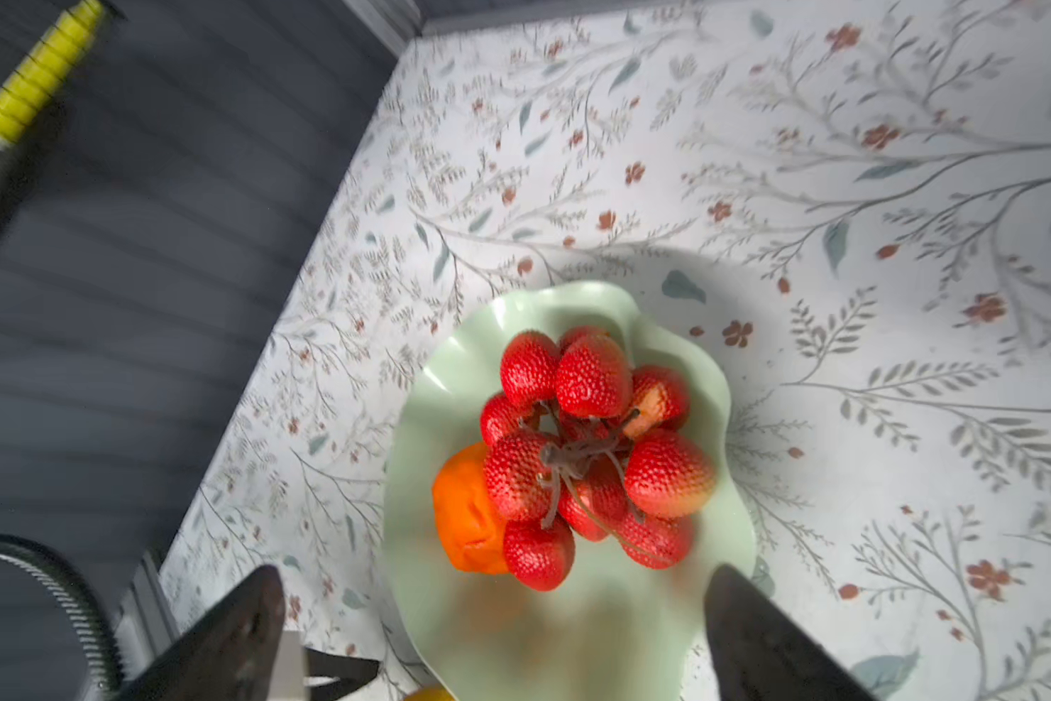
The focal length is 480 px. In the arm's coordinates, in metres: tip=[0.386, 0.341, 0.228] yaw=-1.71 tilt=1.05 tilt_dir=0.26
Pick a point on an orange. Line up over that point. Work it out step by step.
Orange: pixel (470, 528)
Spot straight below the gripper: (719, 578)
Offset right in the picture ≈ -0.115 m
Offset up in the picture ≈ 0.025 m
Picture right, in the arm's axes = (cos(yaw), sin(yaw)) = (cos(-1.71), sin(-1.71)) = (-0.139, -0.990)
Picture up, in the arm's axes = (-sin(yaw), cos(yaw)) = (0.990, -0.139)
Move = offset right · picture right + offset up · picture up = -0.115 · (-0.139, -0.990) + 0.025 · (0.990, -0.139) = (0.041, 0.110) m
Target = tip + move = (0.386, 0.341) + (0.041, 0.110) = (0.427, 0.451) m
Distance to move = √(0.041² + 0.110²) = 0.117 m
Lined up already (within 0.02 m)? 0.117 ≥ 0.02, so no
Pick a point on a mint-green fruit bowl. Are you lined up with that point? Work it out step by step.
Mint-green fruit bowl: pixel (570, 660)
Spot straight below the gripper: (719, 578)
Offset right in the picture ≈ -0.074 m
Offset up in the picture ≈ -0.036 m
Picture right, in the arm's axes = (cos(yaw), sin(yaw)) = (cos(-1.71), sin(-1.71)) = (-0.139, -0.990)
Picture up, in the arm's axes = (-sin(yaw), cos(yaw)) = (0.990, -0.139)
Move = offset right · picture right + offset up · picture up = -0.074 · (-0.139, -0.990) + (-0.036) · (0.990, -0.139) = (-0.025, 0.078) m
Target = tip + move = (0.386, 0.341) + (-0.025, 0.078) = (0.361, 0.419) m
Distance to move = √((-0.025)² + 0.078²) = 0.082 m
Lined up (within 0.02 m)? 0.082 ≥ 0.02, so no
